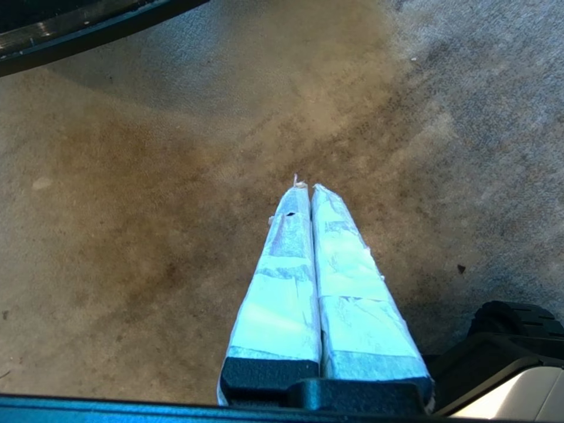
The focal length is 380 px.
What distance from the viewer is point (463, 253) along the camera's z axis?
0.56 metres

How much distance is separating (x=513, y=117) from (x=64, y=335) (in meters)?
0.74

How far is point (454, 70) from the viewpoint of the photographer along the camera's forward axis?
1.811ft

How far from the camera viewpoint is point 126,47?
536mm

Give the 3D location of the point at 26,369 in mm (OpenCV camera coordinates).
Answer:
(-384, 239, 553)

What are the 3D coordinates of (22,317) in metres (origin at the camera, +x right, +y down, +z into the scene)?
(-0.387, 0.159, 0.550)

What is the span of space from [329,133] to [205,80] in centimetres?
19.3

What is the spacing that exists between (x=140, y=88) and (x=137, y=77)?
0.02 meters

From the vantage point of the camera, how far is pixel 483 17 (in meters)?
0.55

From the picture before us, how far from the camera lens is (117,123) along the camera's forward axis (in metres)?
0.54

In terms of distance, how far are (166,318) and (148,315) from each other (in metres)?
0.03

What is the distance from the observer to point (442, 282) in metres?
0.57

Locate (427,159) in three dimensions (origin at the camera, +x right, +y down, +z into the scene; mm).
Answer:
(213, -75, 557)

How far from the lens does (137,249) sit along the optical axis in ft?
1.80

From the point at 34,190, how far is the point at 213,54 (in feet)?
1.07

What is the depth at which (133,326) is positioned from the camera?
555 mm

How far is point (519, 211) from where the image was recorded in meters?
0.56

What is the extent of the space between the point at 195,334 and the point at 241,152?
0.28 m
